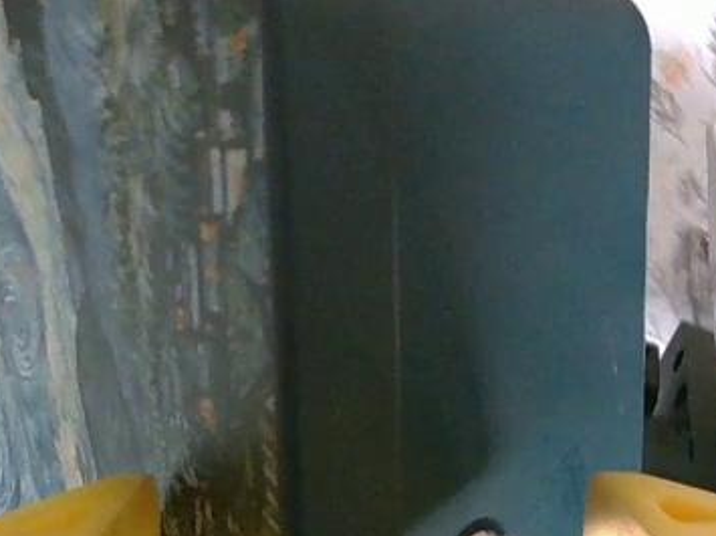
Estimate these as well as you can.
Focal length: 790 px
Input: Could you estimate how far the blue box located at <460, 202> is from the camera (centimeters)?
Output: 9 centimeters
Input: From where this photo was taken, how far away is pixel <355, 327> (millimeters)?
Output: 78 millimeters
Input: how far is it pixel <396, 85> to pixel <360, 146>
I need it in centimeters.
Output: 1 centimeter
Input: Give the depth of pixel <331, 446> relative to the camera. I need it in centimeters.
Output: 8 centimeters
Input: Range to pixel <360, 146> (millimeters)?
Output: 77 millimeters
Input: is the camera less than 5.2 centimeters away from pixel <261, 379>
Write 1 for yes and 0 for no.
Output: 0
